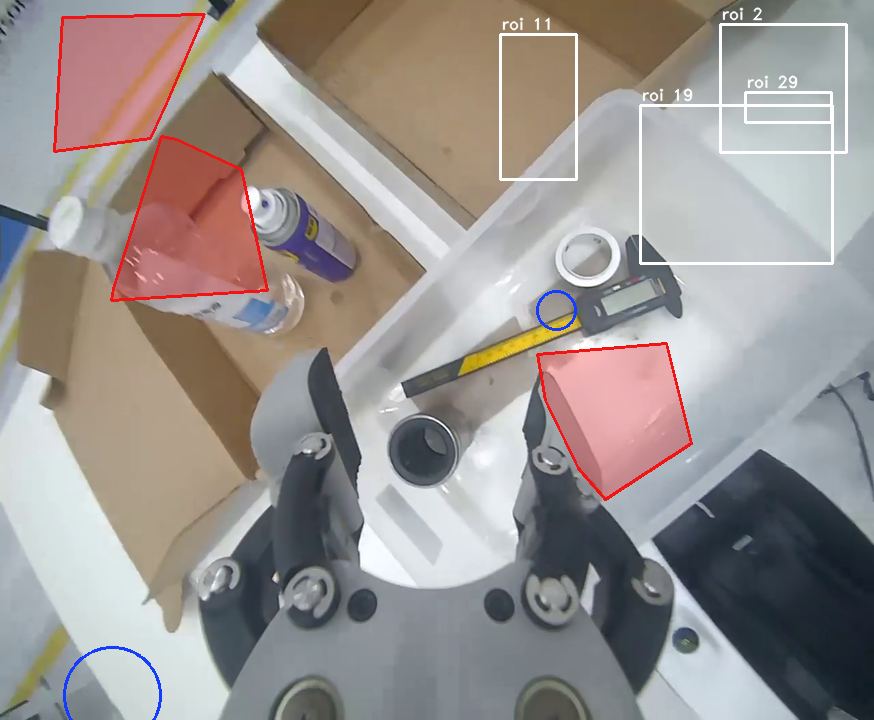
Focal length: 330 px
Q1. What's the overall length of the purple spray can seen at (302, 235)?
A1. 112 mm

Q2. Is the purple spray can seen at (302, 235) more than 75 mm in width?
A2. No

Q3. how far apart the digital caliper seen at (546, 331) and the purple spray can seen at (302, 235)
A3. 202 mm

